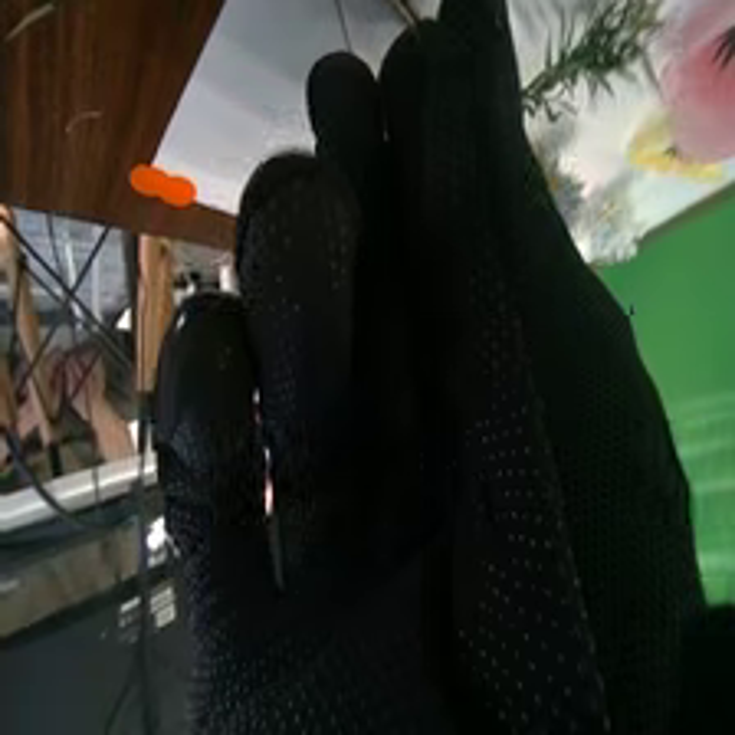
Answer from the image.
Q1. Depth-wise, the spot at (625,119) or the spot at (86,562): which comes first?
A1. the spot at (625,119)

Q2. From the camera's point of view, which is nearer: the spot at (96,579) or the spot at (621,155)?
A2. the spot at (621,155)

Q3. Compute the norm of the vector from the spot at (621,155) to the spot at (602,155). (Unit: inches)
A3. 0.6 inches

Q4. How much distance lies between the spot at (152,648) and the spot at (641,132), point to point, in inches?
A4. 28.7 inches

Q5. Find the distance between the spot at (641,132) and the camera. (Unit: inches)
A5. 7.9 inches

